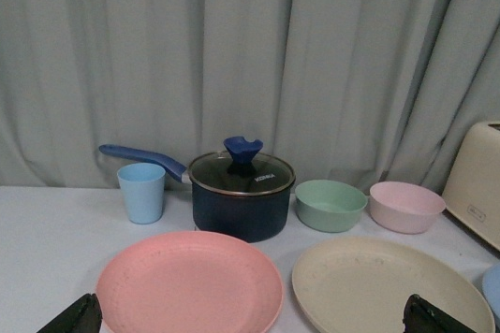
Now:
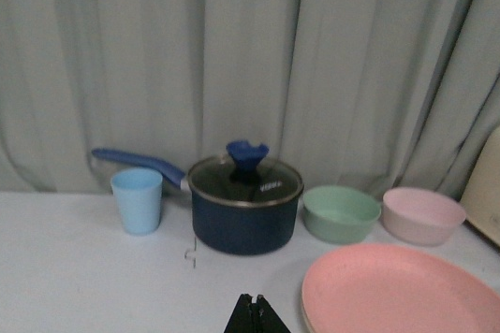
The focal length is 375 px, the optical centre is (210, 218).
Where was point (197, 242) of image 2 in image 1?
[196, 231]
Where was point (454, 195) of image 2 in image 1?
[437, 188]
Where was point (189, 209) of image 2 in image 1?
[190, 202]
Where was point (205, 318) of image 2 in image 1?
[204, 296]
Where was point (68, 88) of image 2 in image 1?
[78, 88]
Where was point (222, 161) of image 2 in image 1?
[220, 156]
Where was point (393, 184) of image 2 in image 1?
[380, 178]
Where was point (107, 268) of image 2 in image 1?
[114, 254]
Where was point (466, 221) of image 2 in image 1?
[446, 211]
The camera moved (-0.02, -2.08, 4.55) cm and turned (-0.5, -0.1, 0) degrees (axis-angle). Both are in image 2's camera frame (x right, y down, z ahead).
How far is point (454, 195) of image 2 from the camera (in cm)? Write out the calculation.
In image 1: (437, 188)
Lens distortion: small
Corrected for the turn = (437, 188) rotated by (0.5, 0.1, 0) degrees = (438, 185)
Disparity in x = 438 - 454 = -16 px
Pixels from centre = 438 - 210 = 228 px
Depth = (focal length * move right - pixels from centre * move ahead) / disparity = (375 * (-0.02) - 228 * 4.55) / (-16) = (-7.5 - 1037.4) / (-16) = -1044.9 / (-16) = 65.3 cm
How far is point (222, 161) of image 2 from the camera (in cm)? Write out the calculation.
In image 1: (220, 156)
Lens distortion: small
Corrected for the turn = (220, 156) rotated by (0.5, 0.1, 0) degrees = (221, 153)
Disparity in y = 153 - 161 = -8 px, too small to triangulate
Depth by eye: about 57.9 cm
